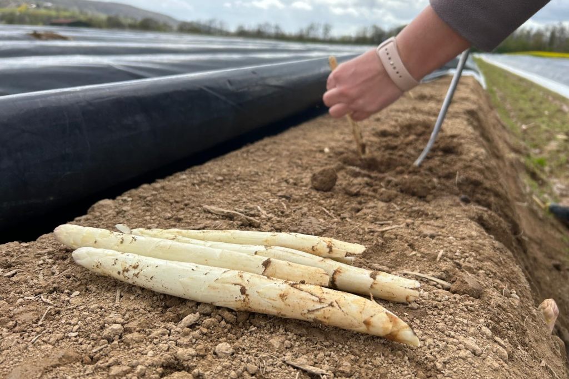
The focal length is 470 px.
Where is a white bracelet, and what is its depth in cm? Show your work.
Pixel: (395, 65)
Endpoints: (383, 41), (408, 90)
Apparent span = √((408 − 383)² + (90 − 41)²) = 55 px
Physical span ≈ 7.0 cm
Distance from the camera = focal length × physical span / apparent span = 470 × 7.0 / 55 = 59.8 cm
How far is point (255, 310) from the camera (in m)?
0.433
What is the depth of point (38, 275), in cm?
48.8
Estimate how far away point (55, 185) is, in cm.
59.6
